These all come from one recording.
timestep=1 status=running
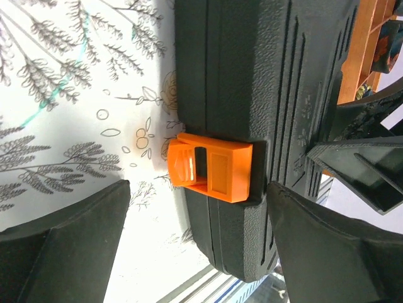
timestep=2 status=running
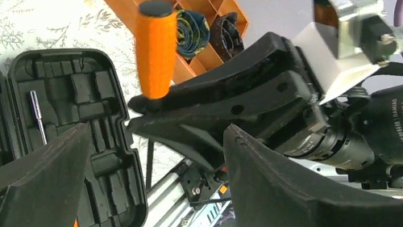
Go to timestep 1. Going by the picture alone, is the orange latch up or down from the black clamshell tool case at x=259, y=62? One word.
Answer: down
